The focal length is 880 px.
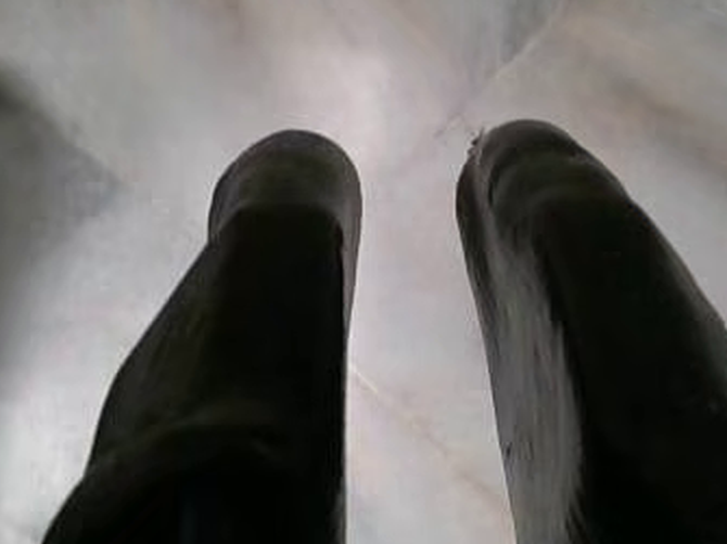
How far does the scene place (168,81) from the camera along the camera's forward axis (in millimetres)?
598

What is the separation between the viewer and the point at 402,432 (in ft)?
2.313

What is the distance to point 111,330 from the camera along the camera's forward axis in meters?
0.631

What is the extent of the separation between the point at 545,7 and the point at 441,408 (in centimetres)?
32.2

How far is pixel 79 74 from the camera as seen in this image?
58.5 cm

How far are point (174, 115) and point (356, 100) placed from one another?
12.9cm

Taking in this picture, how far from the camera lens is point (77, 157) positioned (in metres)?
0.594

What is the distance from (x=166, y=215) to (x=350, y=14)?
0.193 meters

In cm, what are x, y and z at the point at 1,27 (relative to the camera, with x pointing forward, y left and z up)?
(57.2, 23.6, 16.0)

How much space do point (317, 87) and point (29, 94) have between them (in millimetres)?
193

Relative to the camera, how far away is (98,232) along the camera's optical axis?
24.02 inches

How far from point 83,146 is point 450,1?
0.280 m

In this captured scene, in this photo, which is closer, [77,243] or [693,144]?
[77,243]

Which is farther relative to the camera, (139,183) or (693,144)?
(693,144)

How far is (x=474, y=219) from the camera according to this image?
0.317 ft

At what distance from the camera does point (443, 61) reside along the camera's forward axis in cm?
64.4

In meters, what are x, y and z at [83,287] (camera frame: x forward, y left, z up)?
(0.618, 0.195, -0.010)

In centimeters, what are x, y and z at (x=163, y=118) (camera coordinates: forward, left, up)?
(60.2, 13.7, 10.6)

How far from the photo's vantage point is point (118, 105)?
594mm

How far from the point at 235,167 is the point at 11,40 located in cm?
54.5
